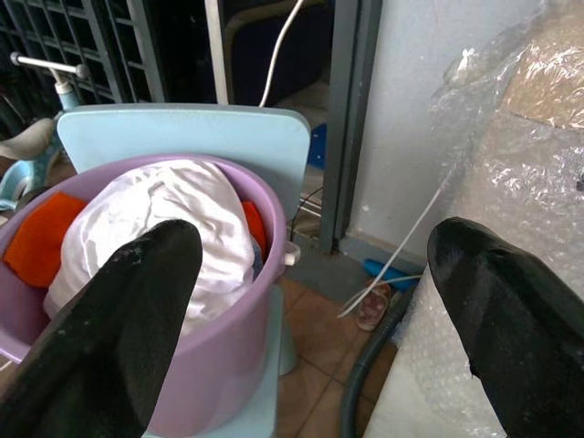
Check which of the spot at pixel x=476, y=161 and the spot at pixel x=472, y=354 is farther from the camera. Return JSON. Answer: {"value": "spot at pixel x=476, y=161"}
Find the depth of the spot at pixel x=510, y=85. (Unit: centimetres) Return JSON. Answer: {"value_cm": 23.5}
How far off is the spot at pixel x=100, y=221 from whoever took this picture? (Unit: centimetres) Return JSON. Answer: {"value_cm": 45.9}
